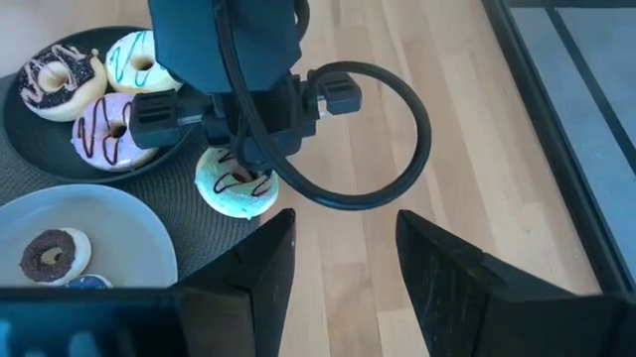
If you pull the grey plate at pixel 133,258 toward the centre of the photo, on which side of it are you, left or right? right
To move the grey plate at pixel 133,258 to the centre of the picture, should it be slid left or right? right
